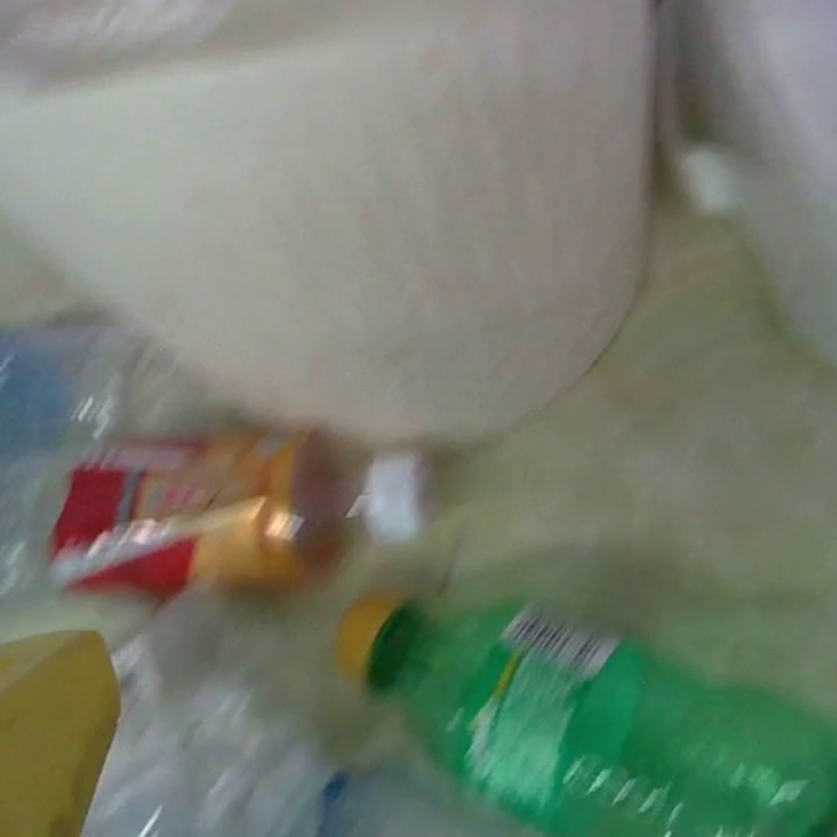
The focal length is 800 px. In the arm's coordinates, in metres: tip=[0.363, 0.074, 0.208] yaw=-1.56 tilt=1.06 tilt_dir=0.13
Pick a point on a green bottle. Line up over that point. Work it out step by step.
Green bottle: pixel (559, 721)
Going straight down, the gripper lands at: (625, 793)
Error right in the image: about -0.016 m
Error up in the image: about 0.017 m
Image right, in the arm's axes = (cos(yaw), sin(yaw)) = (cos(-1.56), sin(-1.56)) = (0.011, -1.000)
Image up, in the arm's axes = (-sin(yaw), cos(yaw)) = (1.000, 0.011)
Move = error right * image right + error up * image up = -0.016 * (0.011, -1.000) + 0.017 * (1.000, 0.011) = (0.017, 0.016) m
Goal = tip + move = (0.363, 0.074) + (0.017, 0.016) = (0.380, 0.090) m
Distance to move = sqrt(0.017^2 + 0.016^2) = 0.023 m
Lined up before moving (within 0.02 m)? 0.023 >= 0.02, so no
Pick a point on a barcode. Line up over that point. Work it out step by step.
Barcode: pixel (582, 649)
Going straight down, the gripper lands at: (625, 793)
Error right in the image: about -0.008 m
Error up in the image: about 0.036 m
Image right, in the arm's axes = (cos(yaw), sin(yaw)) = (cos(-1.56), sin(-1.56)) = (0.011, -1.000)
Image up, in the arm's axes = (-sin(yaw), cos(yaw)) = (1.000, 0.011)
Move = error right * image right + error up * image up = -0.008 * (0.011, -1.000) + 0.036 * (1.000, 0.011) = (0.036, 0.008) m
Goal = tip + move = (0.363, 0.074) + (0.036, 0.008) = (0.399, 0.082) m
Distance to move = sqrt(0.036^2 + 0.008^2) = 0.037 m
Lined up before moving (within 0.02 m)? 0.037 >= 0.02, so no
